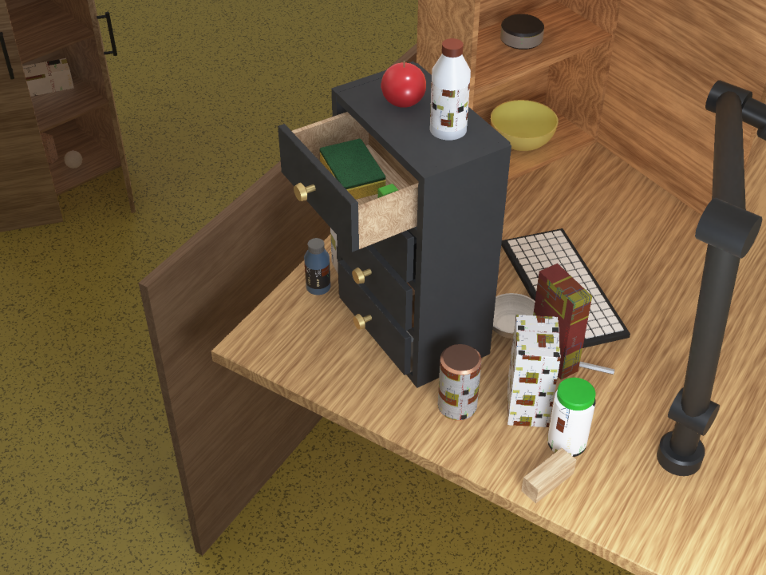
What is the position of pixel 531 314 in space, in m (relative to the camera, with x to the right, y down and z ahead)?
(0.268, 0.048, 1.950)

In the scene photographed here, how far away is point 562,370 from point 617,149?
0.668 m

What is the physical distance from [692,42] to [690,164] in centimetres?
25.1

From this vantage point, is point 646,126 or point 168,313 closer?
point 168,313

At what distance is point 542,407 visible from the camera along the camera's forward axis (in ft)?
5.726

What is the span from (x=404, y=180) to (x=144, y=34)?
2710 mm

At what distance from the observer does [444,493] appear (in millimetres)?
2585

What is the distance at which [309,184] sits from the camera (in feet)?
5.335

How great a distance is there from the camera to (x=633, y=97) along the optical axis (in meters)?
2.196

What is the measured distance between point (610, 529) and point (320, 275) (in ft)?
2.263

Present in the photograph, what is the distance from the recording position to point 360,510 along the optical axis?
254.9 centimetres

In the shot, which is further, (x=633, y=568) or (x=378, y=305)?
(x=378, y=305)

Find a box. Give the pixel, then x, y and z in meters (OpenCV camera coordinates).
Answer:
(533, 370), at (0.235, 0.131, 1.687)

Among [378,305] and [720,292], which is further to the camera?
[378,305]

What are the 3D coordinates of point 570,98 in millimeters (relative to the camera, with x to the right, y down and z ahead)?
(411, -413, 2357)

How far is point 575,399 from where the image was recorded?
1651 millimetres

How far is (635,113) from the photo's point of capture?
221.1 centimetres

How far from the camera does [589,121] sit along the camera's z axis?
233.6cm
